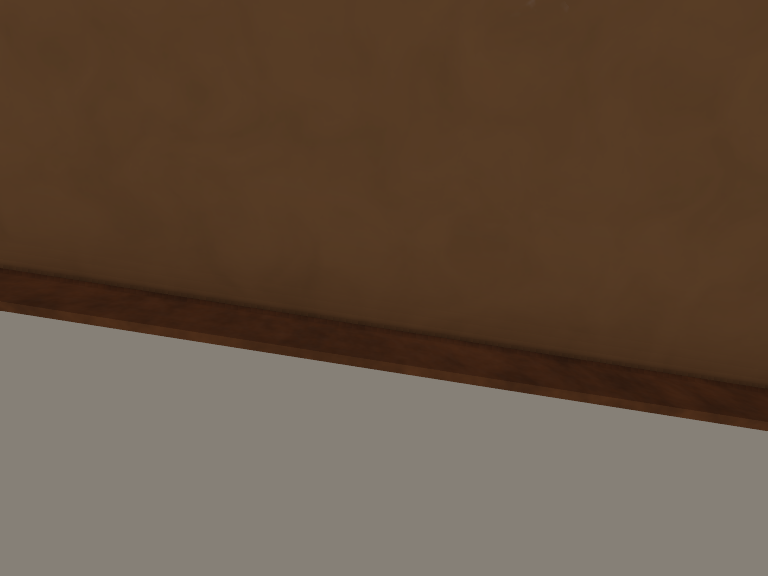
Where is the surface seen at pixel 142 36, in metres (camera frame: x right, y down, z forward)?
(-1.013, -1.055, 1.489)

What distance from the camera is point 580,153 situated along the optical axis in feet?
5.124

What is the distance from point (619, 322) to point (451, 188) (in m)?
1.127

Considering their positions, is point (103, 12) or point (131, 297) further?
point (131, 297)

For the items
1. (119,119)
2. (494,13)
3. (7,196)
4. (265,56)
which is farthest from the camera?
(7,196)

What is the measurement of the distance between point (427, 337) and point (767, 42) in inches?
72.14

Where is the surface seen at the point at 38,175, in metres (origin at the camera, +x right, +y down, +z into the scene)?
(-1.678, -0.546, 1.724)

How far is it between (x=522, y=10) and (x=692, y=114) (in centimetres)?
83.6

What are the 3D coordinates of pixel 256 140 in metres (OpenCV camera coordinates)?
(-0.579, -0.670, 1.614)

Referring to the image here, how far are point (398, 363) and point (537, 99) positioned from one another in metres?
1.287

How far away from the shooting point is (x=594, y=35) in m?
1.406

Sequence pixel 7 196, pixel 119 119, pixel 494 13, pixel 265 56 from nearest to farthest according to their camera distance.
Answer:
pixel 494 13 < pixel 265 56 < pixel 119 119 < pixel 7 196

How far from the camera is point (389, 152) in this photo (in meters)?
1.602

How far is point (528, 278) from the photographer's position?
178.0cm

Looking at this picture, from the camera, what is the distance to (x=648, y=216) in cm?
164.2

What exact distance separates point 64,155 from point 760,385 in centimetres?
375.1

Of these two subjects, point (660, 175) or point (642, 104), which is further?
point (660, 175)

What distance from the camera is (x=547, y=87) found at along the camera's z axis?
147.8 centimetres

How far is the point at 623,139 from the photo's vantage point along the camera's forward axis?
5.029 ft

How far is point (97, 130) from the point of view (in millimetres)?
1634

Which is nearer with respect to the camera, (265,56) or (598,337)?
(265,56)

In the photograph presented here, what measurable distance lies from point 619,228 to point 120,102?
2.351 meters

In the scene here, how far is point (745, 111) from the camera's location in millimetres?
1471
